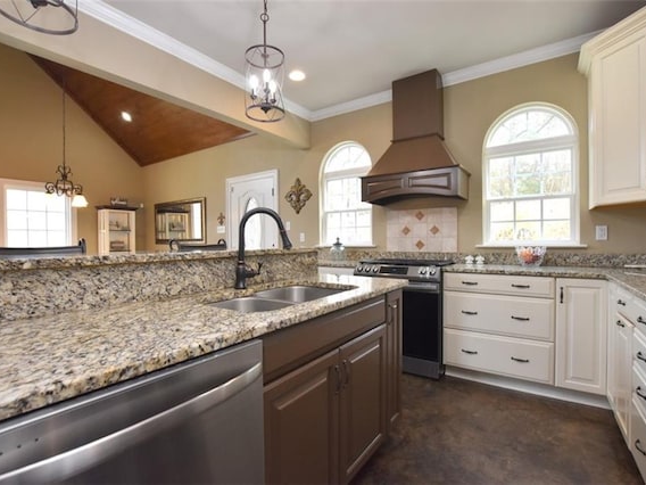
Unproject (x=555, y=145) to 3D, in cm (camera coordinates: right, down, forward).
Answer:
(204, -86, 295)

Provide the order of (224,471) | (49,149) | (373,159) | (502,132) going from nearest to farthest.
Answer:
(224,471)
(502,132)
(373,159)
(49,149)

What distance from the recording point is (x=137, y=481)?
67 centimetres

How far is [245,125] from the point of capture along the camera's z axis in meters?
3.46

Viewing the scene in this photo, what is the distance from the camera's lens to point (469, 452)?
6.13 ft

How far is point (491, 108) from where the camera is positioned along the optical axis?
10.4 ft

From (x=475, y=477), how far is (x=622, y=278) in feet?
4.60

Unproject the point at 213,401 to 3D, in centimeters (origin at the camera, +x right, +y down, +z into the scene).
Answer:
(-27, 39, 80)

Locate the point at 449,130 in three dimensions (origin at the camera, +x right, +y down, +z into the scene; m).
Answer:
(1.28, -1.14, 3.38)

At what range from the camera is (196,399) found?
0.76 m

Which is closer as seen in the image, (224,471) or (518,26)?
(224,471)

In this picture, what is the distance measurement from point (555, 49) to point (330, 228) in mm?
2783

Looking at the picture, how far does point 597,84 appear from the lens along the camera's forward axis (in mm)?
2399

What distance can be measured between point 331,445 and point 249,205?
13.6 feet

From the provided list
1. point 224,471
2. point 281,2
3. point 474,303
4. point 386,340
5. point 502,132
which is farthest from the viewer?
point 502,132

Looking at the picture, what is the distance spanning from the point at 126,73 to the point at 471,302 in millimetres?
3194

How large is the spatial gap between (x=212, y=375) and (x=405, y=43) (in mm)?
2982

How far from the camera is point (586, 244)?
2.79 metres

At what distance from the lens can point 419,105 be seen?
3.32 metres

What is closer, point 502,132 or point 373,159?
point 502,132

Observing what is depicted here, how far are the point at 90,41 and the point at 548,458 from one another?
12.6ft

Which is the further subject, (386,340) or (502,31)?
(502,31)

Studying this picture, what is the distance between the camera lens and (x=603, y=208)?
271 cm
